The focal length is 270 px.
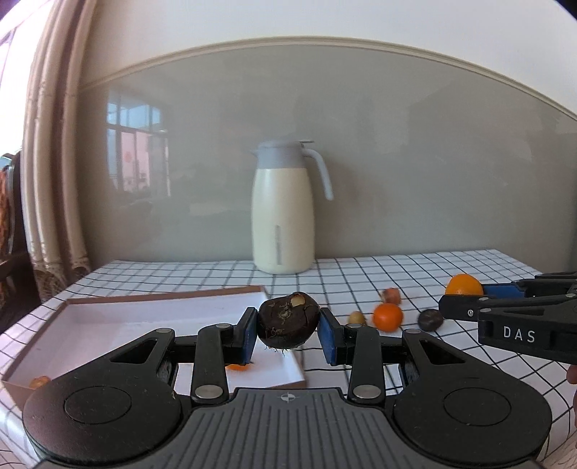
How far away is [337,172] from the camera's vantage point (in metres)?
0.618

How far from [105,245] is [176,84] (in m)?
0.493

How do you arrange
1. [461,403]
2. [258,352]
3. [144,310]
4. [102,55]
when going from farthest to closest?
[102,55] → [144,310] → [258,352] → [461,403]

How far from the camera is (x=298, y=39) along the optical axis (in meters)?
0.528

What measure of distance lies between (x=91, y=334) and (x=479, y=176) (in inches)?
37.37

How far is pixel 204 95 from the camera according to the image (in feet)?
1.865

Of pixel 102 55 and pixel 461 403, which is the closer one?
pixel 461 403

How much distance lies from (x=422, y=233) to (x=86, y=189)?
0.967 meters

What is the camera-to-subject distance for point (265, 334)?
12.8cm

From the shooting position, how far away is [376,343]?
0.286ft

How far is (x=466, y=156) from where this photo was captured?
597 millimetres

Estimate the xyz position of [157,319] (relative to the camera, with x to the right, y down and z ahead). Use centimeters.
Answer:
(-19.9, 10.7, 36.5)

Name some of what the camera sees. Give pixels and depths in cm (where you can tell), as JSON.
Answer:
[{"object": "cream thermos jug", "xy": [283, 213], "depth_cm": 52.3}, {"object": "curtain", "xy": [54, 162]}, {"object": "dark brown water chestnut", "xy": [289, 319]}, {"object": "yellowish fruit", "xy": [356, 318]}, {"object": "shallow brown box", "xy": [108, 318], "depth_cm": 34.3}]

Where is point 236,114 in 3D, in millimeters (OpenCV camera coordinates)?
(-127, -323, 583)

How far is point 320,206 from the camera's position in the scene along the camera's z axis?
0.637 m

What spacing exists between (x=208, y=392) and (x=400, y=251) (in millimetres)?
680

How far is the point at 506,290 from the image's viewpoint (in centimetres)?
15.9
